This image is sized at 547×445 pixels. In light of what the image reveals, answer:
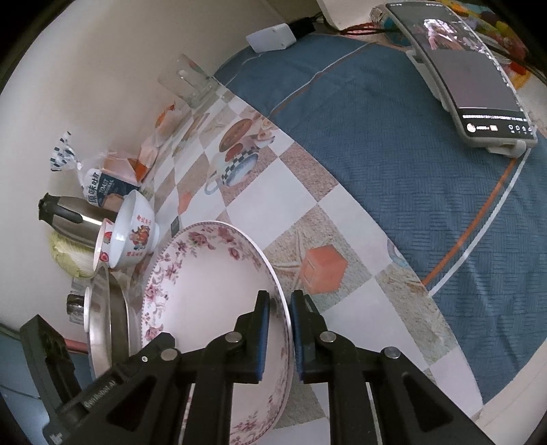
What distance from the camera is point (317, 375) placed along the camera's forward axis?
6.4 centimetres

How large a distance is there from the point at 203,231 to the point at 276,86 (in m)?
0.202

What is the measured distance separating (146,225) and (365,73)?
0.302 m

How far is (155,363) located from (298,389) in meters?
0.090

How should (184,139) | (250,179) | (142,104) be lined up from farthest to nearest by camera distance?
(142,104) > (184,139) > (250,179)

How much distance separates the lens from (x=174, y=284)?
190 mm

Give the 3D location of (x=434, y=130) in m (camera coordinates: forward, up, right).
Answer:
(0.100, 0.077, 0.110)

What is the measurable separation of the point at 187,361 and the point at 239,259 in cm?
9.1

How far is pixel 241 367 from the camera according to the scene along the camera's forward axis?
66mm

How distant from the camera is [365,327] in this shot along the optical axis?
0.327ft

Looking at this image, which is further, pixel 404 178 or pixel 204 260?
pixel 204 260

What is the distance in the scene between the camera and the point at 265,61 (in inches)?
10.34

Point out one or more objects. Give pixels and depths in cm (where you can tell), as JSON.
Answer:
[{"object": "stand", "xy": [514, 149]}, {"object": "blue cloth", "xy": [393, 137], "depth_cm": 11.8}, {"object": "glass mug", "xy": [188, 81]}, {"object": "steel kettle", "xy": [75, 218]}, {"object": "bread bag", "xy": [99, 185]}]

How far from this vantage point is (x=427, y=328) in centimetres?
8.1

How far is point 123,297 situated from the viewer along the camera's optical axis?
22.5 centimetres

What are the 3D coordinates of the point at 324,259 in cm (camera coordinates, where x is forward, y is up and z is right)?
(12.5, -1.1, 2.9)

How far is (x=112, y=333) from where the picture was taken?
17.0cm

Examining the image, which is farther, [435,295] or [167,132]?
[167,132]
